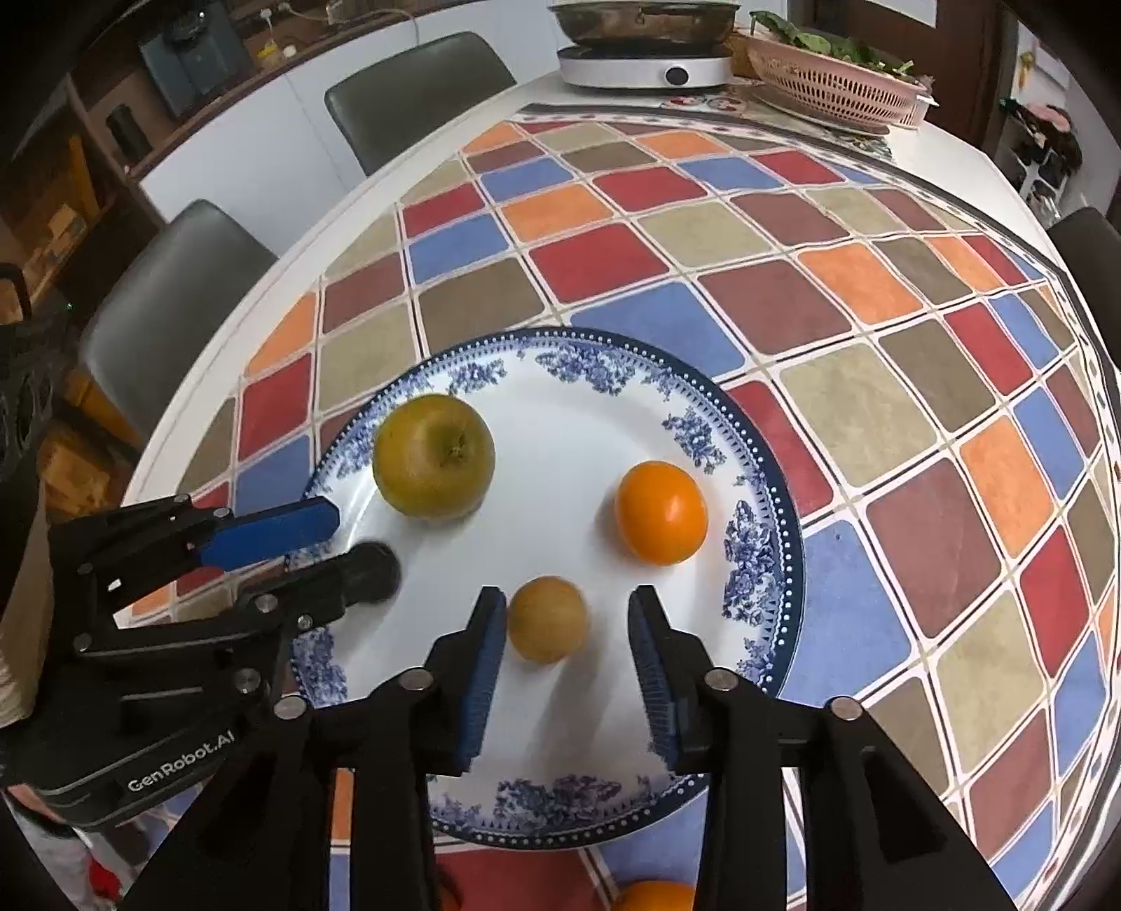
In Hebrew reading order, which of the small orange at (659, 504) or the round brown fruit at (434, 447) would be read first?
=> the small orange
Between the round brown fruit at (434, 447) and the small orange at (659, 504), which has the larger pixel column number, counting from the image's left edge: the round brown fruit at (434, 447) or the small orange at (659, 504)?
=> the small orange
